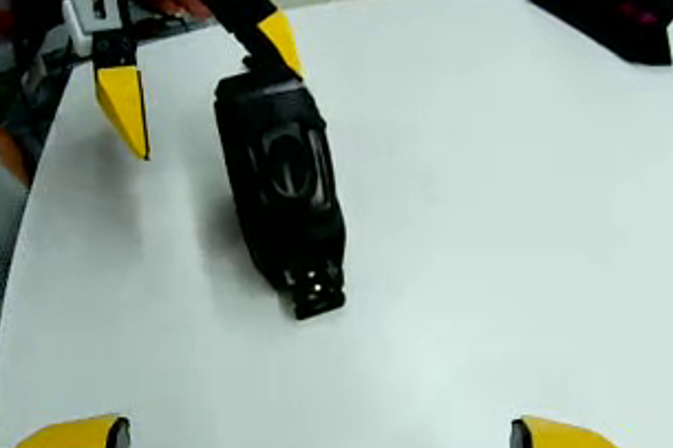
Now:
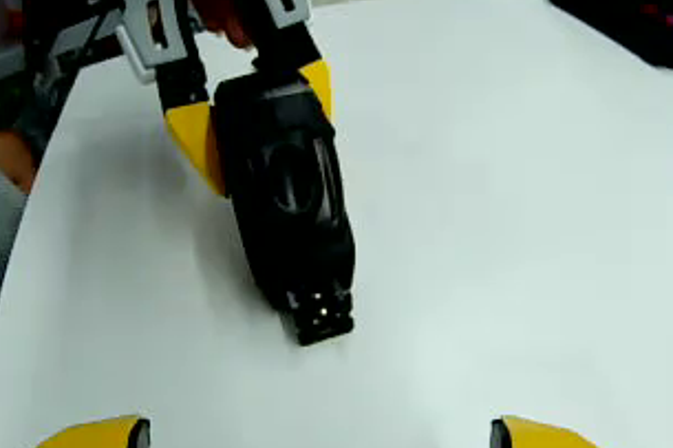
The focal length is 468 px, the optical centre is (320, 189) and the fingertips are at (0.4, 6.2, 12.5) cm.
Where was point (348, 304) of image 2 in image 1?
[339, 280]
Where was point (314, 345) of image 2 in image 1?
[309, 320]
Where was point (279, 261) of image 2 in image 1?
[278, 241]
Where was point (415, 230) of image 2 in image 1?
[403, 218]
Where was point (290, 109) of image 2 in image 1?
[286, 103]
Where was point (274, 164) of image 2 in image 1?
[273, 153]
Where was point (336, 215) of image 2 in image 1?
[328, 198]
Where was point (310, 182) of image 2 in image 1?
[305, 169]
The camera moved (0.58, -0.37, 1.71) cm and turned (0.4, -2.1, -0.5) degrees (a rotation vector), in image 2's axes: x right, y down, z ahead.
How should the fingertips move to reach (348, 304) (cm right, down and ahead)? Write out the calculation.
In image 1: (339, 280)
Lens distortion: too large to triangulate
Depth by eye ≈ 19.1 cm
Right of the camera = (x - centre x) · depth / focal length = (348 - 320) · 19.1 / 468 = 1.1 cm
Down from the camera = (y - centre y) · depth / focal length = (304 - 189) · 19.1 / 468 = 4.7 cm
From the fingertips = (right, down, depth) - fingertips = (1.1, 4.7, 19.1) - (0.4, 6.2, 12.5) = (0.7, -1.5, 6.6) cm
Between the fingers? no
